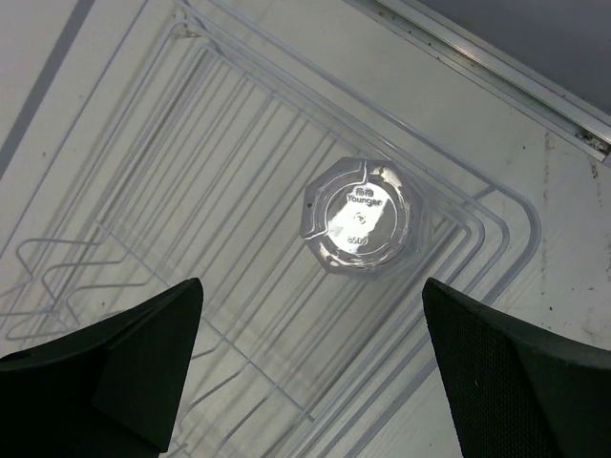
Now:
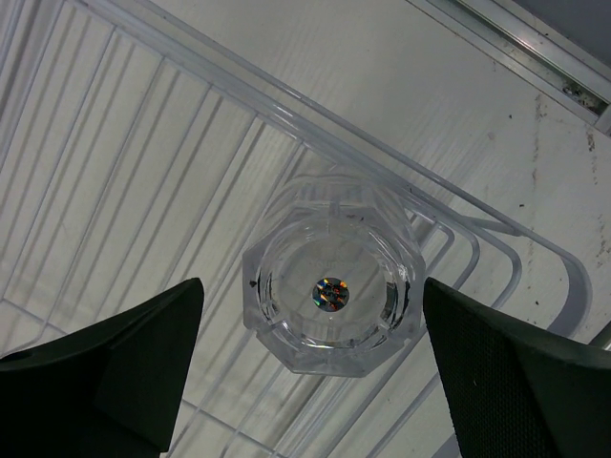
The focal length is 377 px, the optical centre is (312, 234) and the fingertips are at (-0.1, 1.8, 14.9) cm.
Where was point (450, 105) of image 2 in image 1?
[474, 136]
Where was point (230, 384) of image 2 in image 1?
[278, 350]
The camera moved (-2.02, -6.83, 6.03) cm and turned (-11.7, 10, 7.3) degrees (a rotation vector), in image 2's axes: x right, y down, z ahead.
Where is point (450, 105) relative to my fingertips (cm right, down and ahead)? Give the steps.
In image 1: (474, 136)
Lens distortion: small
Corrected for the turn = (474, 136) rotated by (11.7, -10, -7.3) degrees = (392, 40)
Parallax in y = 40 - 105 = -65 px
Pixels from centre = 40 - 234 = -194 px
Depth = (focal length × move down - pixels from centre × move ahead) / parallax = (377 × (-6.83) - (-194) × 6.03) / (-65) = (-2574.91 - (-1169.82)) / (-65) = -1405.09 / (-65) = 21.6 cm
Right of the camera = (x - centre x) × depth / focal length = (450 - 312) × 21.6 / 377 = 7.9 cm
Down from the camera = (y - centre y) × depth / focal length = (105 - 234) × 21.6 / 377 = -7.4 cm
From the fingertips = (right, down, depth) - fingertips = (7.9, -7.4, 21.6) - (-0.1, 1.8, 14.9) = (8.0, -9.2, 6.7) cm
Is that point where the fingertips would close? no
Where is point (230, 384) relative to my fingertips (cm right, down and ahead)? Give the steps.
In image 1: (278, 350)
Lens distortion: small
Corrected for the turn = (278, 350) rotated by (11.7, -10, -7.3) degrees = (223, 279)
Parallax in y = 279 - 384 = -105 px
Pixels from centre = 279 - 234 = 45 px
Depth = (focal length × move down - pixels from centre × move ahead) / parallax = (377 × (-6.83) - 45 × 6.03) / (-105) = (-2574.91 - 271.35) / (-105) = -2846.26 / (-105) = 27.1 cm
Right of the camera = (x - centre x) × depth / focal length = (230 - 312) × 27.1 / 377 = -5.9 cm
Down from the camera = (y - centre y) × depth / focal length = (384 - 234) × 27.1 / 377 = 10.8 cm
From the fingertips = (right, down, depth) - fingertips = (-5.9, 10.8, 27.1) - (-0.1, 1.8, 14.9) = (-5.8, 9.0, 12.2) cm
Is that point where the fingertips would close? no
